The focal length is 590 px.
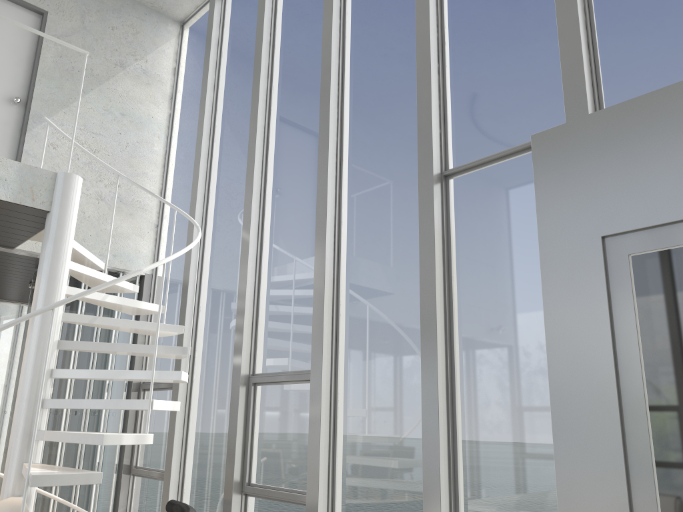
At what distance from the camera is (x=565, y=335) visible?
263 centimetres

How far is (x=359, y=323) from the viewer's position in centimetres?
376

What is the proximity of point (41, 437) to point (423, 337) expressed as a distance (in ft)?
8.30

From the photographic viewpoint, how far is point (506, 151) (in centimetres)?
316

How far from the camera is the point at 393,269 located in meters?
3.64

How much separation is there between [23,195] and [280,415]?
2.36 meters

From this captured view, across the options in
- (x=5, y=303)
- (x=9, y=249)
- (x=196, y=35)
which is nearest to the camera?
(x=9, y=249)

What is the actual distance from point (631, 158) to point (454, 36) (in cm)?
154

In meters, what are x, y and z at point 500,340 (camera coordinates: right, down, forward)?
(0.80, 0.43, 2.99)

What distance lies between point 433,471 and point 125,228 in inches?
164

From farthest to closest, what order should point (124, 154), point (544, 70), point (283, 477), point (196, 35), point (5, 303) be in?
point (5, 303) → point (196, 35) → point (124, 154) → point (283, 477) → point (544, 70)

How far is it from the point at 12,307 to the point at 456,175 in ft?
21.4

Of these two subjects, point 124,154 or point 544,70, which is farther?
point 124,154

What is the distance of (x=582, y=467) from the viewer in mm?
2458

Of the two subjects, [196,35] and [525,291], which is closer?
[525,291]

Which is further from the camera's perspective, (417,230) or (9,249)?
(9,249)

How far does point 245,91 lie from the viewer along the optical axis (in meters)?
5.45

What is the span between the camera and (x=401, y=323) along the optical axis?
138 inches

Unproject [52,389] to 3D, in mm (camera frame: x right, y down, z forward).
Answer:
(-2550, 1180, 5217)

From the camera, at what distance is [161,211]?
6216 millimetres

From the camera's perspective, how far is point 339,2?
15.0 ft

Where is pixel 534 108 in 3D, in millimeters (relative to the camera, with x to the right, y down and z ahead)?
(1020, -780, 3123)

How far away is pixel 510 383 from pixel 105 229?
14.2 ft
